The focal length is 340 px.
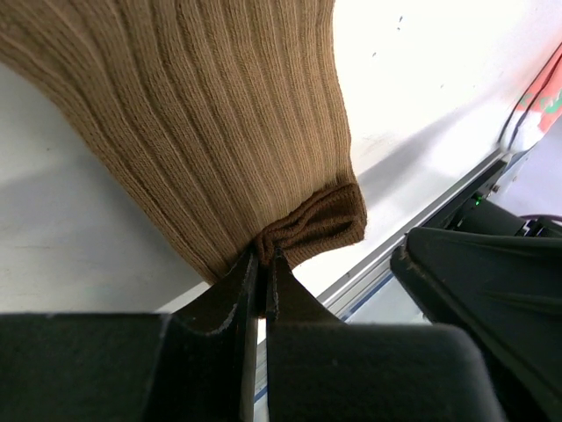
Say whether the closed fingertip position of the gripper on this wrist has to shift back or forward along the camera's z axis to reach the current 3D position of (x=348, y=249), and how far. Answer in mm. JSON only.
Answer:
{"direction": "forward", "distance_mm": 92}

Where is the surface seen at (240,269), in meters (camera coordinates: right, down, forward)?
(-0.013, 0.018, 0.113)

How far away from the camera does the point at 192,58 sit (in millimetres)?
84

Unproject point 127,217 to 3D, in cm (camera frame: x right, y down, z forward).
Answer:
(-4.4, 0.1, 9.9)

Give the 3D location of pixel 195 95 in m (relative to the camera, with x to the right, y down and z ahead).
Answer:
(-0.022, -0.031, 0.090)

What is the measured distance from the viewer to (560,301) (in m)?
0.124

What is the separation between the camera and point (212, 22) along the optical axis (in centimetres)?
8.2

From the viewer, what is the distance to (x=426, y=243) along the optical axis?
0.144 meters

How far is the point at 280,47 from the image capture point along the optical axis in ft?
0.327

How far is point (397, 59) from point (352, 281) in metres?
0.187

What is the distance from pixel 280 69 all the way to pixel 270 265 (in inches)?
2.50

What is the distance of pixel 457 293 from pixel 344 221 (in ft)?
0.176

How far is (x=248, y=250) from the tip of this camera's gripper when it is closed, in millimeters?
15

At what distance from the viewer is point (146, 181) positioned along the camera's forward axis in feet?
0.302

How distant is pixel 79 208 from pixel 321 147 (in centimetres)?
8.5

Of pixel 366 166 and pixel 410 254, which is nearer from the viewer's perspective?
pixel 410 254

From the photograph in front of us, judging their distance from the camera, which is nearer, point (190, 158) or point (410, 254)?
point (190, 158)

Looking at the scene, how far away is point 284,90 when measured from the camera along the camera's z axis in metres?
0.110

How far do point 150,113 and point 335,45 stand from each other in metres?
0.068

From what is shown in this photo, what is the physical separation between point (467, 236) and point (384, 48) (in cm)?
8.4

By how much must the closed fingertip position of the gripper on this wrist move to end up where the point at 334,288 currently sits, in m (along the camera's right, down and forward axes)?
(0.049, 0.042, 0.123)

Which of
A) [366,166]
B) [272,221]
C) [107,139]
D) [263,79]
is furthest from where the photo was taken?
[366,166]

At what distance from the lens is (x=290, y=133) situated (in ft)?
0.394

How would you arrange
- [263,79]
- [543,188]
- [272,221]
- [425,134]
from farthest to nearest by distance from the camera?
[543,188]
[425,134]
[272,221]
[263,79]

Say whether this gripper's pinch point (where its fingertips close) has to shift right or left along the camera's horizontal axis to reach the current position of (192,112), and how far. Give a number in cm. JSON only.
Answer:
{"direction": "left", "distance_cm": 1.7}

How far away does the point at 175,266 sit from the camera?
0.125m

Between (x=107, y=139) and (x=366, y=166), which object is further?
(x=366, y=166)
